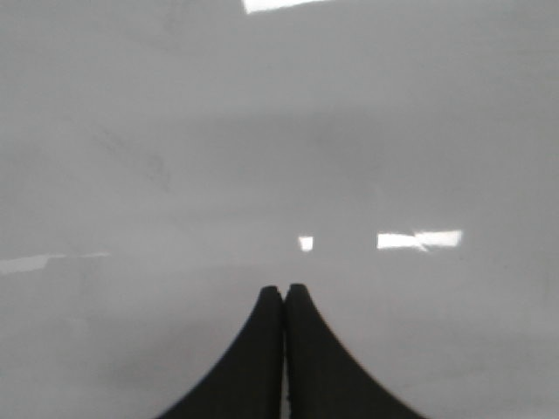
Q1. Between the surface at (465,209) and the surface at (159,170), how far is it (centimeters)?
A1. around 11.2cm

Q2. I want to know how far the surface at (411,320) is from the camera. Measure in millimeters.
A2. around 151mm

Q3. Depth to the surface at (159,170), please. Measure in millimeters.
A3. around 163mm

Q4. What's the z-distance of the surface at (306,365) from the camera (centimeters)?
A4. around 7.6cm

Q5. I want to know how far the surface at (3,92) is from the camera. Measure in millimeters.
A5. around 173mm

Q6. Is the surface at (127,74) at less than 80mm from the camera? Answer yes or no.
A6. no

